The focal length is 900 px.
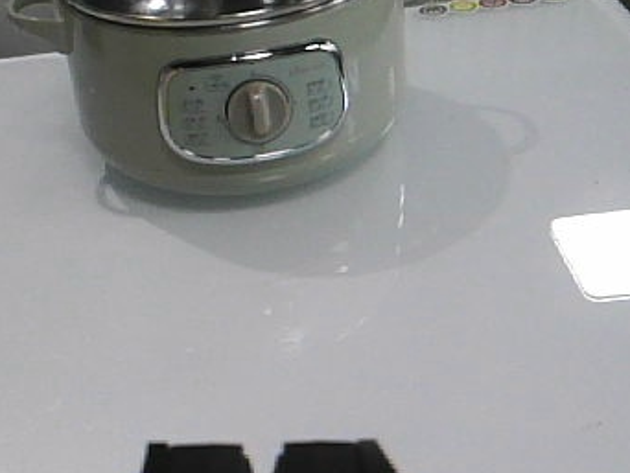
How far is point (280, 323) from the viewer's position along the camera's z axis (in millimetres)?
532

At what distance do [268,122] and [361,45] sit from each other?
0.083 m

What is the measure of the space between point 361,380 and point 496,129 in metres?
0.281

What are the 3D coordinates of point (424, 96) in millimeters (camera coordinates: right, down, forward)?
(87, -112, 741)

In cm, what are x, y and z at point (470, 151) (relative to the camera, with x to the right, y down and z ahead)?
(11.3, -6.2, 67.4)

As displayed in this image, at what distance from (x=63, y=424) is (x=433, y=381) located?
0.658ft

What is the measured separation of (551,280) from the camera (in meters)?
0.554

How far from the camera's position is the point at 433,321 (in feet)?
1.728

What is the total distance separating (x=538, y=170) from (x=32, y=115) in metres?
0.409

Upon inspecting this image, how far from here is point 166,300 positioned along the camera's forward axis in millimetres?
557

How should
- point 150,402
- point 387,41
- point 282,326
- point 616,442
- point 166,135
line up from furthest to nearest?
point 387,41
point 166,135
point 282,326
point 150,402
point 616,442

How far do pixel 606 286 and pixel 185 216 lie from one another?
10.90 inches

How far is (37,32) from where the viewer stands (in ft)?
1.999

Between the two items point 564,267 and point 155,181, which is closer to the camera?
point 564,267

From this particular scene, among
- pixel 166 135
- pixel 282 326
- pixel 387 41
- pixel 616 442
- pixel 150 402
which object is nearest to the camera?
pixel 616 442

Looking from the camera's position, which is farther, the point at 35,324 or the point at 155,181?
the point at 155,181

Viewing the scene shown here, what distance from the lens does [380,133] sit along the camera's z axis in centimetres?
64.1

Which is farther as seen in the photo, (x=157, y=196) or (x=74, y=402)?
(x=157, y=196)

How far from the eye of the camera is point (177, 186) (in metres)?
0.612

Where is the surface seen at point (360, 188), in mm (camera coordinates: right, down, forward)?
(32, -34, 643)

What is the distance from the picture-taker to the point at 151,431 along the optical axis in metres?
0.473

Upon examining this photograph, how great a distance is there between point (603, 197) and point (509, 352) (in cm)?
16.8

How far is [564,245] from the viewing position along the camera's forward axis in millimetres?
580
